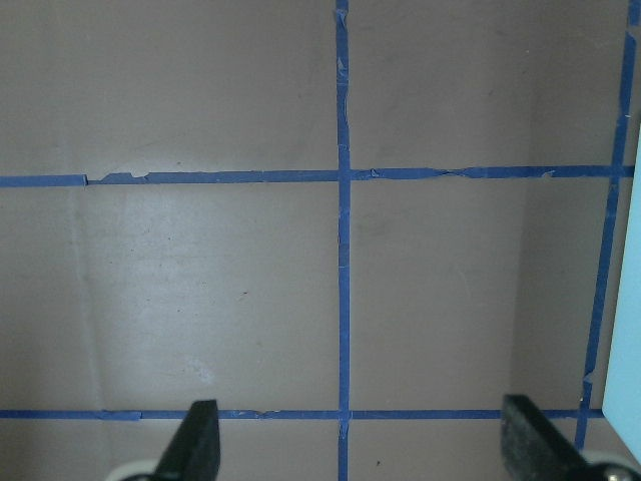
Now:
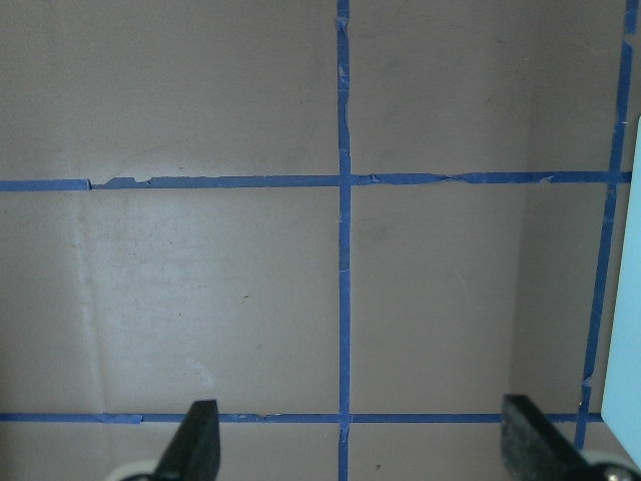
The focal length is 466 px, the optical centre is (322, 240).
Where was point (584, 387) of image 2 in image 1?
[585, 383]
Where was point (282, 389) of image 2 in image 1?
[282, 385]
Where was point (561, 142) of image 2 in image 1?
[563, 136]
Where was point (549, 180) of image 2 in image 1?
[550, 175]
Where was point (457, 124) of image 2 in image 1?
[457, 118]
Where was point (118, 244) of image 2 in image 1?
[116, 240]
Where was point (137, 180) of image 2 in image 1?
[134, 176]
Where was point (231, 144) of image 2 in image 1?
[229, 139]
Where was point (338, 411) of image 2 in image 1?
[337, 407]
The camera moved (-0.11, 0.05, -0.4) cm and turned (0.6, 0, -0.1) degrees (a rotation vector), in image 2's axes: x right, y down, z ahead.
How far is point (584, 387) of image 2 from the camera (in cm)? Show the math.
Same point in image 1: (585, 383)
Lens distortion: small
Corrected for the turn = (585, 383) rotated by (-0.6, 0, 0.1) degrees = (586, 389)
Disparity in x = 586 - 584 = 2 px, too small to triangulate
Depth ≈ 45.6 cm
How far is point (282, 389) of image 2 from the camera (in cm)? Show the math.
Same point in image 1: (282, 385)
Lens distortion: small
Corrected for the turn = (282, 385) rotated by (-0.6, 0, 0.1) degrees = (282, 390)
Disparity in y = 390 - 389 = 1 px, too small to triangulate
Depth ≈ 46.5 cm
